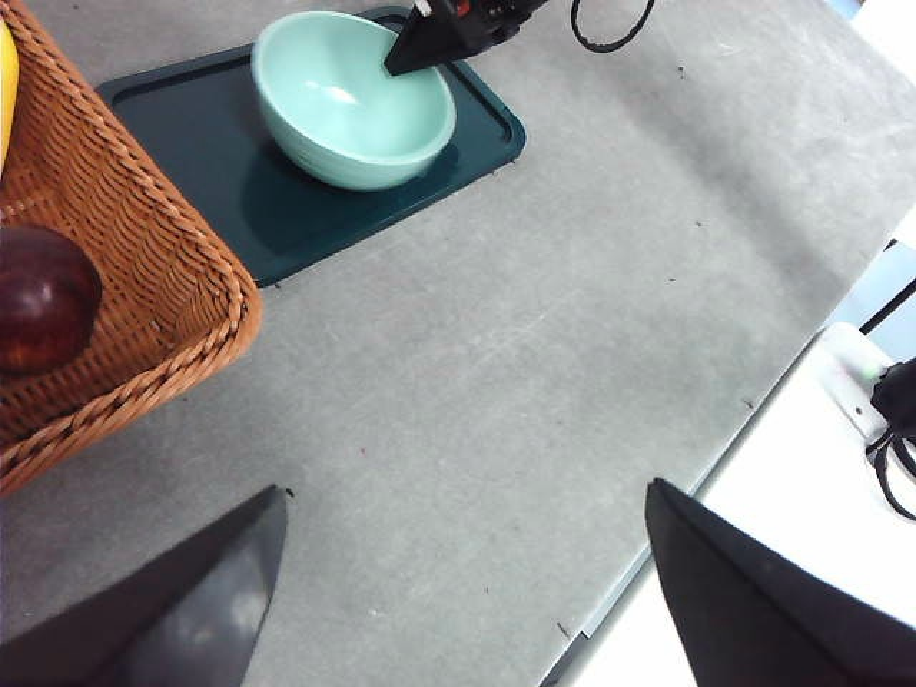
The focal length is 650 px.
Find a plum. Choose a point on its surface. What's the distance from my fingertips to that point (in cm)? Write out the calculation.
Where the fingertips would meet: pixel (474, 500), depth ≈ 12.3 cm
Plum: pixel (45, 292), depth ≈ 27.0 cm
Ahead = object depth - fingertip depth = 27.0 - 12.3 = 14.7 cm
Right of the fingertips ≈ -17.6 cm
Down from the fingertips ≈ -5.1 cm
Straight-line distance = √(ahead² + right² + down²) = √(14.7² + (-17.6)² + (-5.1)²) = 23.5 cm
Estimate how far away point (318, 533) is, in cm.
32.5
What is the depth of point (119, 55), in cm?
41.9
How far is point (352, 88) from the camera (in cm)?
44.9
